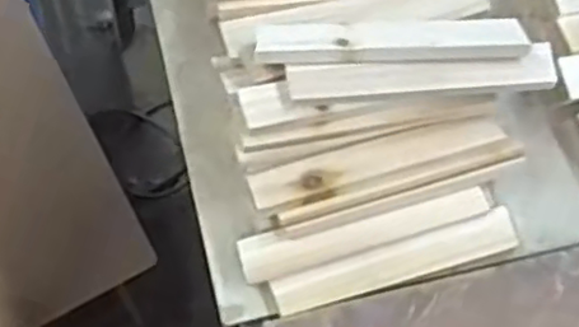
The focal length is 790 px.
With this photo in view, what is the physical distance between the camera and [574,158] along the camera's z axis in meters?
0.523

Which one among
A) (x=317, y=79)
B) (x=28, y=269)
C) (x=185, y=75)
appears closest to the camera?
(x=317, y=79)

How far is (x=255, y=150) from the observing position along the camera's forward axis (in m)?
0.464

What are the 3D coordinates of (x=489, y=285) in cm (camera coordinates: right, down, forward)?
(12.1, 7.4, 48.7)

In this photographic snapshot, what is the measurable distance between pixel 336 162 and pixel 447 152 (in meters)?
0.069

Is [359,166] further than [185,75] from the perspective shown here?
No

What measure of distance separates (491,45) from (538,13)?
3.70 inches

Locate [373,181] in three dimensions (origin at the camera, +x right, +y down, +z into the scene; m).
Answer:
(0.050, 0.011, 0.473)

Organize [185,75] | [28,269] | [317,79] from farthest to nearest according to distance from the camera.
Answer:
1. [28,269]
2. [185,75]
3. [317,79]

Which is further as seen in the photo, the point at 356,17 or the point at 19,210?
the point at 19,210

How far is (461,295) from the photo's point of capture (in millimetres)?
483

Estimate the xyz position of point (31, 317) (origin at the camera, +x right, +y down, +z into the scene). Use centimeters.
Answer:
(-25.3, 15.1, 76.2)

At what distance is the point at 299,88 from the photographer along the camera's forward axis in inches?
17.93

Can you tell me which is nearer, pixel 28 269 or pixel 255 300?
pixel 255 300

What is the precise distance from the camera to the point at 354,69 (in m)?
0.461

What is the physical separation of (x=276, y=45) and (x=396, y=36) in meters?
0.071

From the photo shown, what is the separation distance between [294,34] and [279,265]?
0.137 metres

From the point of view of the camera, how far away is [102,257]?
793 millimetres

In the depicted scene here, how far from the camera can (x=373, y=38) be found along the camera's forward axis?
1.516 ft

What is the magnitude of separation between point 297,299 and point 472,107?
156 millimetres

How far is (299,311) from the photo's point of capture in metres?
0.472

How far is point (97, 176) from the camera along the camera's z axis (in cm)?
80.9

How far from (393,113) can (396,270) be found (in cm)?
9.5
